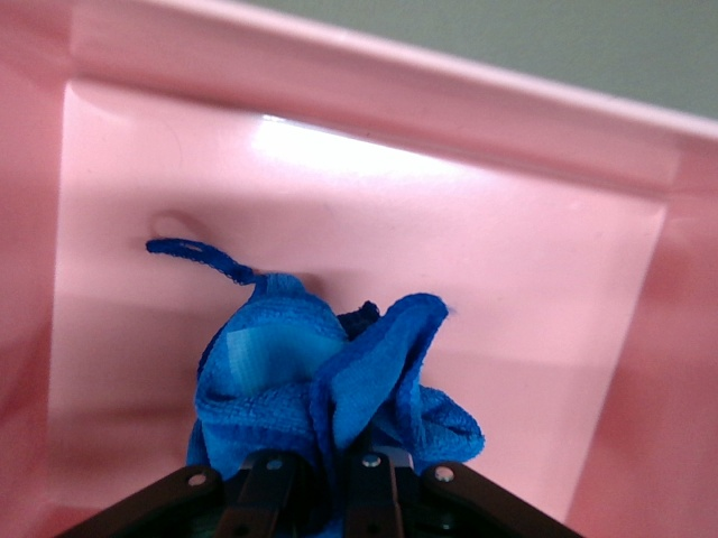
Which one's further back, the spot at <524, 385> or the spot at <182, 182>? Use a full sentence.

Looking at the spot at <524, 385> and the spot at <182, 182>, the one further back is the spot at <524, 385>.

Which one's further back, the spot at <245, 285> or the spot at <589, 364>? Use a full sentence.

Looking at the spot at <245, 285> and the spot at <589, 364>, the one further back is the spot at <589, 364>.

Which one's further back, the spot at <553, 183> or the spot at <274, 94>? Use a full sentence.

Looking at the spot at <553, 183> and the spot at <274, 94>, the one further back is the spot at <553, 183>.

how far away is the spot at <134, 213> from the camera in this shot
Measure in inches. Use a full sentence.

Looking through the camera, the spot at <134, 213> is about 7.6 inches away.

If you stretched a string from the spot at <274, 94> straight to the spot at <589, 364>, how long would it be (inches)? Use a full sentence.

The real-world distance between the spot at <274, 94> and the spot at <589, 364> is approximately 8.3 inches.

